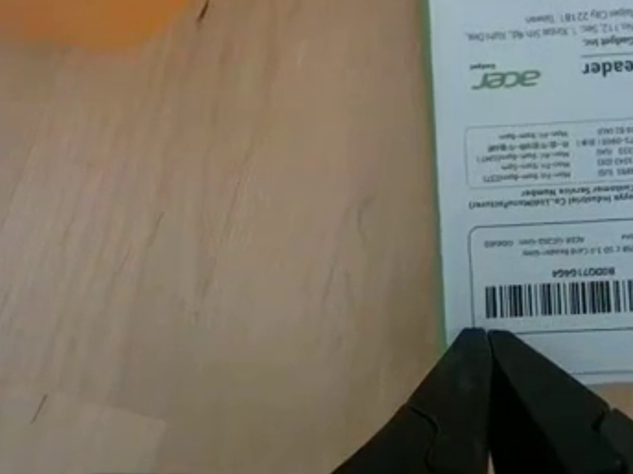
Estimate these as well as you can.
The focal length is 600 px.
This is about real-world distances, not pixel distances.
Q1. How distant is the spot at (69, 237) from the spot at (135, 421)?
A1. about 39 millimeters

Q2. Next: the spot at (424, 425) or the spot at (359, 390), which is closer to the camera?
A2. the spot at (424, 425)

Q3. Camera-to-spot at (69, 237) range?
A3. about 129 millimeters

